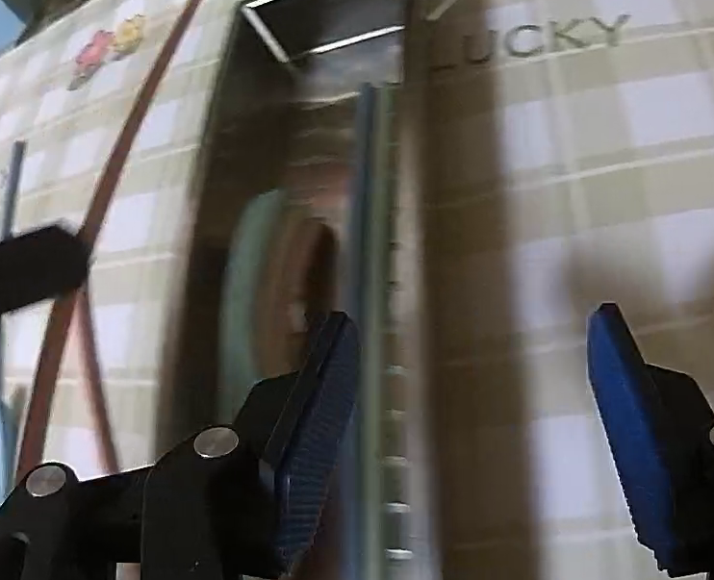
With the tray at 403,316 as zero, what's the depth of the teal spoon at 243,259, in mm?
41

does the point at 188,173 sit closer to the lens than the point at 583,518 does
True or false?
false

From where the camera sits, does the point at 461,423 lie nearer than the point at 114,344? True or false?
true

What's the camera's distance to the point at 93,294, in mm?
291

Find the real distance, not the image one, between the tray at 403,316 and the point at 684,258. Use mm.
95

